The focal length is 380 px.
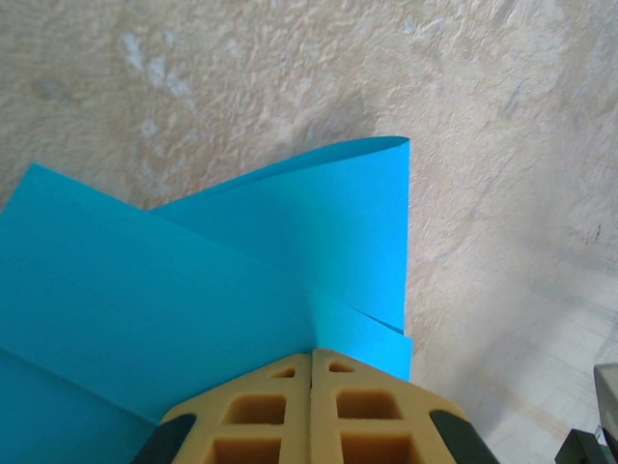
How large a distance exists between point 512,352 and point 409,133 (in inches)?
6.16

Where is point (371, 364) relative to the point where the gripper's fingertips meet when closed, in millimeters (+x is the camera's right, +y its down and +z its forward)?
(18, 4, 13)

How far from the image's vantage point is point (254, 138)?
0.065 meters

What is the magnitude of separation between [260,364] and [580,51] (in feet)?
0.486

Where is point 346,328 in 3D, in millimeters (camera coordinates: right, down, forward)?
(11, 25, 96)

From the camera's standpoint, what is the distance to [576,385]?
0.337 m

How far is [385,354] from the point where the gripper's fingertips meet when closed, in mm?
28

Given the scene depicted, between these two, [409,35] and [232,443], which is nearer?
[232,443]

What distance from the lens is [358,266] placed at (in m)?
0.092

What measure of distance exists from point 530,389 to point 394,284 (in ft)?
0.664

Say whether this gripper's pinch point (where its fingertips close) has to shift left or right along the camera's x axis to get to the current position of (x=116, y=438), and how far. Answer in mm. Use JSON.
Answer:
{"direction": "left", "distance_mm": 35}

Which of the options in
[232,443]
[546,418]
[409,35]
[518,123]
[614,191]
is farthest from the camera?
[546,418]

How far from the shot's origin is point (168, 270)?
6.4cm

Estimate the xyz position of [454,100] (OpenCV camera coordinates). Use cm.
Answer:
(3.8, -3.3, 9.5)

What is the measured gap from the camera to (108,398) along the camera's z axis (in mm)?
64

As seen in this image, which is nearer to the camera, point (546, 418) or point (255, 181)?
point (255, 181)

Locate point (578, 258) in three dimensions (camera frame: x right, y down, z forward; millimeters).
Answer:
(155, 16, 211)

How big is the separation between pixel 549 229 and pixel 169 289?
6.62 inches

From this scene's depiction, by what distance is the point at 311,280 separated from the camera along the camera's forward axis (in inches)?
3.32

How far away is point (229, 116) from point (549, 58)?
113mm

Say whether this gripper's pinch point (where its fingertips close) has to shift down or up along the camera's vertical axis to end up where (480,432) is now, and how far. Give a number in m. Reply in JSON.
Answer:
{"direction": "down", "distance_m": 0.076}

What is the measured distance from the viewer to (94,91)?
0.161 feet

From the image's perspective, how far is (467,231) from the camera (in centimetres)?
12.2

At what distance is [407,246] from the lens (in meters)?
0.104

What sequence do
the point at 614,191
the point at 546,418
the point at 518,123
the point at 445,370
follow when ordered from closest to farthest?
the point at 518,123 < the point at 445,370 < the point at 614,191 < the point at 546,418

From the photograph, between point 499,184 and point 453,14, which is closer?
point 453,14

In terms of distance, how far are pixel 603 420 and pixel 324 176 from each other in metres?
0.147
